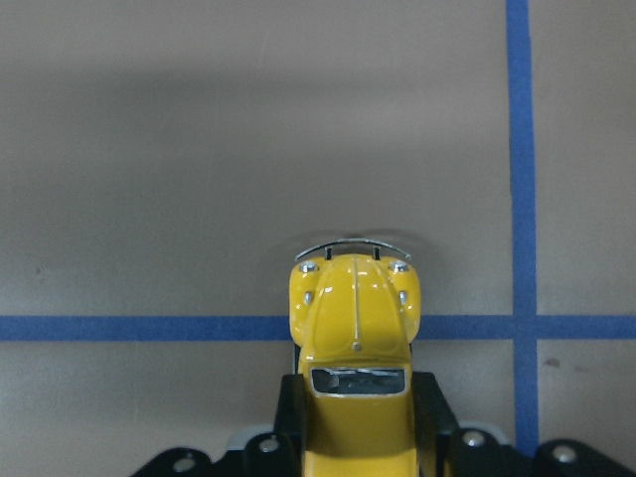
Looking through the camera, the brown bench seen at (199, 150) is about 19 cm away.
In the depth comparison of the spot at (47, 228) and the yellow beetle car seen at (355, 328), the closer one is the yellow beetle car seen at (355, 328).
The estimated distance from the brown bench seen at (199, 150) to the yellow beetle car seen at (355, 328) is 10 cm.
Relative to the camera, the spot at (572, 148) sits at a depth of 20 cm.
